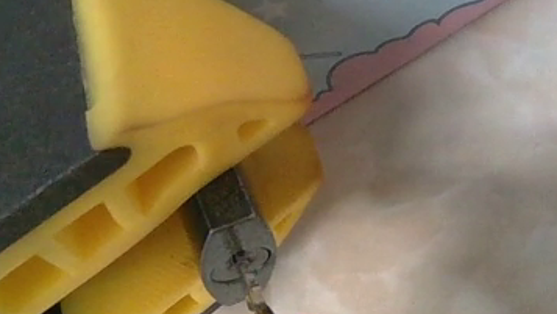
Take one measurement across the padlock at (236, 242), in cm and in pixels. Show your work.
Actual size: about 1.2 cm
Edge pixels: (203, 246), (274, 239)
Size in the image = sqrt((274 - 203)^2 + (246 - 239)^2) = 71 px
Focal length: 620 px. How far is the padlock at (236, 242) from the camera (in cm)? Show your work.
Depth = focal length * actual size / size in the image = 620 * 1.2 / 71 = 10.5 cm
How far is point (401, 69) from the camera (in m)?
0.142
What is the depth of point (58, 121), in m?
0.078
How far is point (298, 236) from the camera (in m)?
0.153
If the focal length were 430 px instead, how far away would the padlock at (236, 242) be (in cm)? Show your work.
Depth = focal length * actual size / size in the image = 430 * 1.2 / 71 = 7.3 cm
